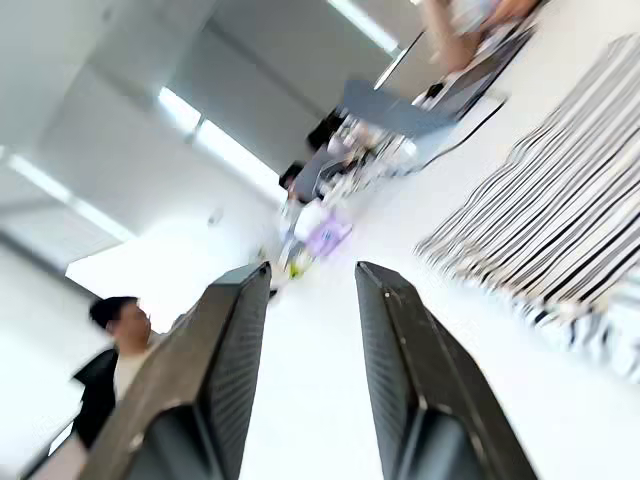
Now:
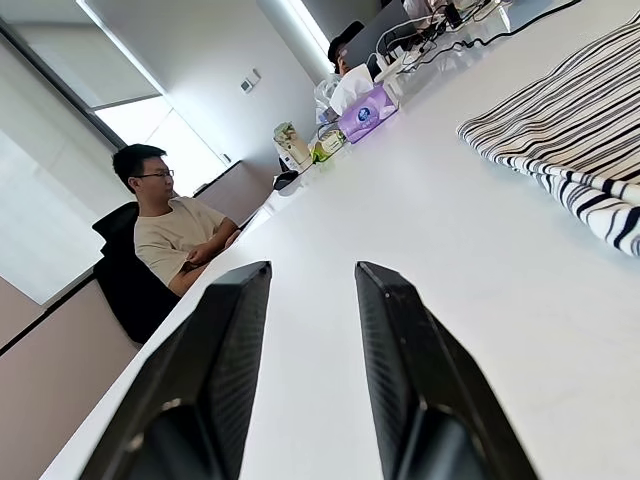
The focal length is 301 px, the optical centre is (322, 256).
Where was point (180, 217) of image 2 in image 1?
hidden
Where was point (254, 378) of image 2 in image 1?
on the gripper
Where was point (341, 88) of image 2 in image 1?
[304, 218]
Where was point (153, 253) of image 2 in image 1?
hidden
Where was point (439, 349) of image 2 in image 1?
on the gripper
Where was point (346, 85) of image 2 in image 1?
[308, 215]
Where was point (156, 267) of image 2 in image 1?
hidden
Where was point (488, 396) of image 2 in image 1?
on the gripper
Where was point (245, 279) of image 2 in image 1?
on the gripper
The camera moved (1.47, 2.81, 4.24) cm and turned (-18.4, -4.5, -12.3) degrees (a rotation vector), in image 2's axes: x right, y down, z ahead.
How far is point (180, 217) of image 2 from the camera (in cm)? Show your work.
Match in image 1: hidden, so can't triangulate
Estimated depth ≈ 138.4 cm
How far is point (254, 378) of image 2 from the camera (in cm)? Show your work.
Match in image 1: it moves with the camera, so can't triangulate
Estimated depth ≈ 7.7 cm
